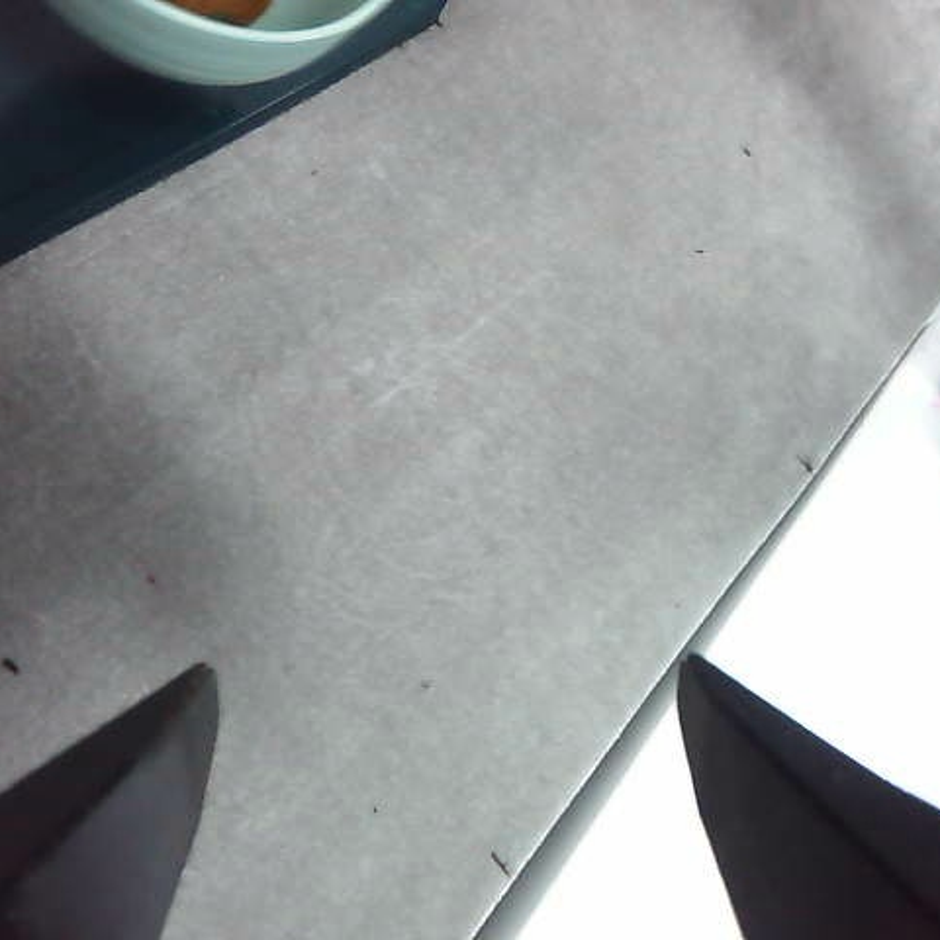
the bowl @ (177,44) above/below tool axis (wrist cam): up by 95 mm
the bowl ahead of fingertips along the gripper's pointing direction: 164 mm
TCP lateral offset to the bowl: left by 76 mm
